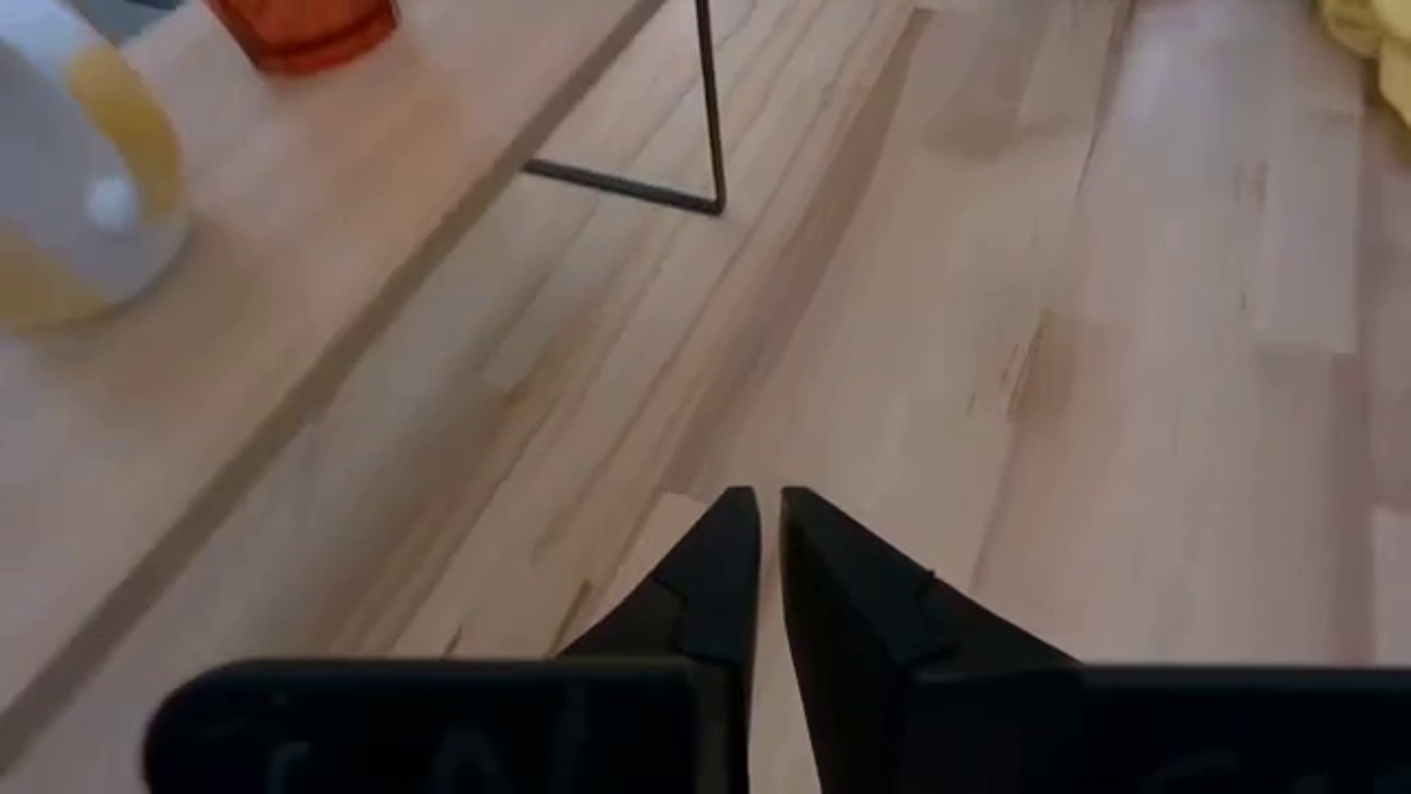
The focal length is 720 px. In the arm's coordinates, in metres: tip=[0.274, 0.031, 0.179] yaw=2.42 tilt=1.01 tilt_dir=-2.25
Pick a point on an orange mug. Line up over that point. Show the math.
Orange mug: pixel (300, 36)
Where the gripper would land: (771, 772)
Error right in the image ≈ -0.159 m
Error up in the image ≈ 0.208 m
Image right, in the arm's axes = (cos(yaw), sin(yaw)) = (cos(2.42), sin(2.42)) = (-0.751, 0.661)
Image up, in the arm's axes = (-sin(yaw), cos(yaw)) = (-0.661, -0.751)
Move = error right * image right + error up * image up = -0.159 * (-0.751, 0.661) + 0.208 * (-0.661, -0.751) = (-0.018, -0.261) m
Goal = tip + move = (0.274, 0.031) + (-0.018, -0.261) = (0.256, -0.230) m
Length of the move = sqrt((-0.018)^2 + (-0.261)^2) = 0.262 m
Lined up before the move (within 0.02 m)? 0.262 >= 0.02, so no
